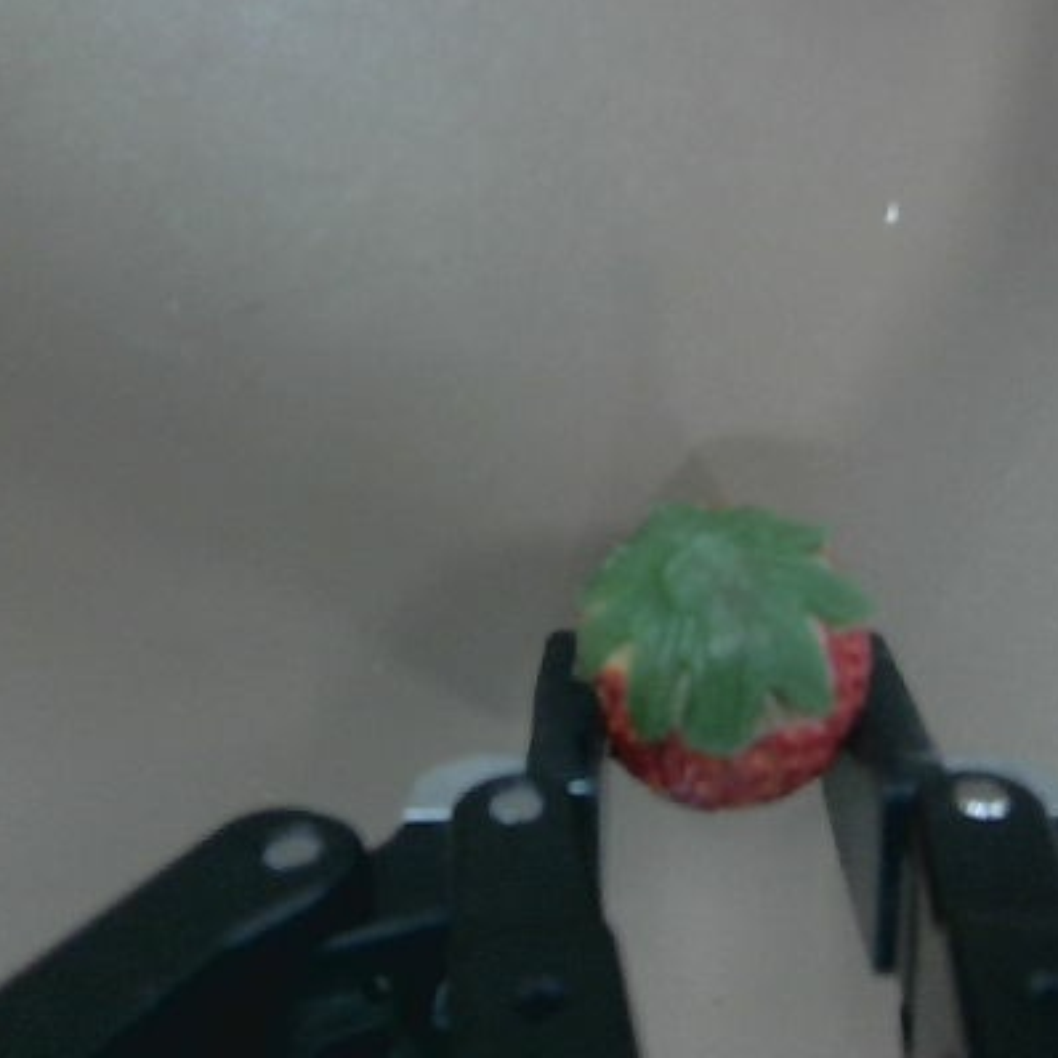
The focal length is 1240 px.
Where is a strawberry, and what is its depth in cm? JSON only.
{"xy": [721, 647], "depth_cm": 12.9}
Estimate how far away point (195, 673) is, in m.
0.156
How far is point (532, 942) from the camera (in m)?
0.086
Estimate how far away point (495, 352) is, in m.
0.143
